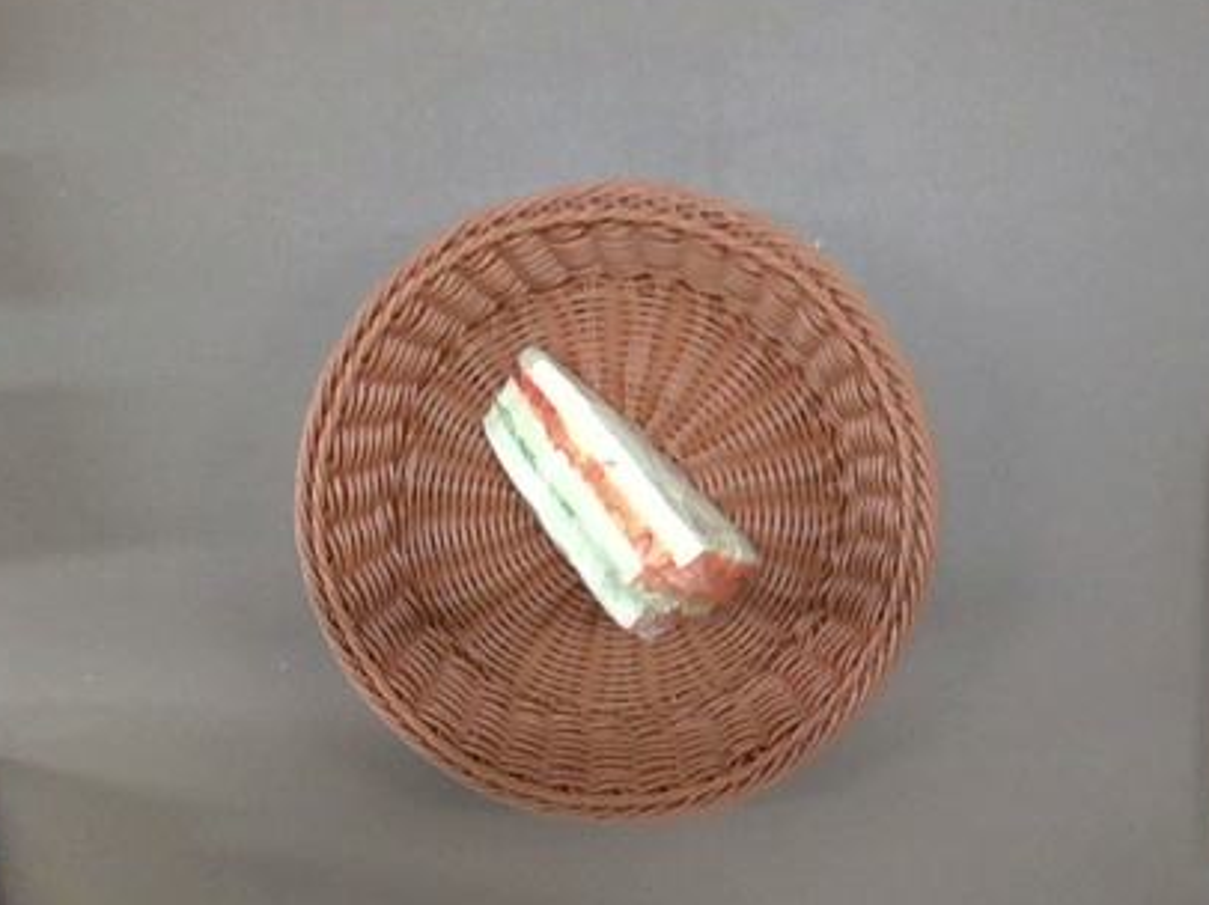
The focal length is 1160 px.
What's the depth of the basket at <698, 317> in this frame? Depth: 552 mm.
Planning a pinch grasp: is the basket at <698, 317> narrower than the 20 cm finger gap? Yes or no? no
